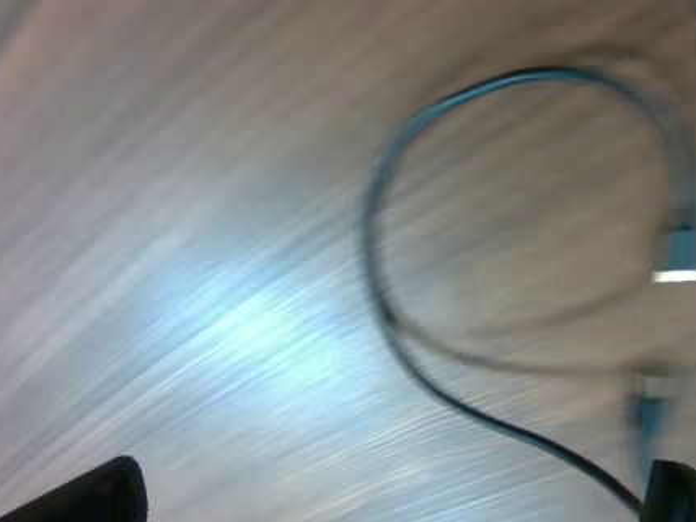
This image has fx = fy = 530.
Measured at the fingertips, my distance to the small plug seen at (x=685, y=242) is 20.3 cm.
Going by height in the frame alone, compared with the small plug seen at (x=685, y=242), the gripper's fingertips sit lower.
